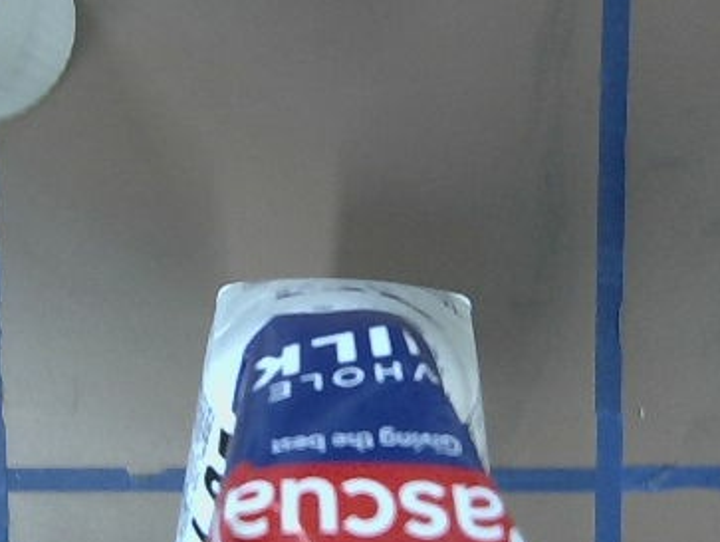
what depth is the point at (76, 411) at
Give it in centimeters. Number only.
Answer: 35.9
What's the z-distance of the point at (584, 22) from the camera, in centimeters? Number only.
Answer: 35.8
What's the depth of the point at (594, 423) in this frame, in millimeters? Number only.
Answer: 368
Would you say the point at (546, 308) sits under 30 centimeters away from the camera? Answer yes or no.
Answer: No.
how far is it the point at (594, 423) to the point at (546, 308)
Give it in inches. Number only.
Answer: 1.9
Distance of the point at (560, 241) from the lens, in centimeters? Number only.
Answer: 36.3
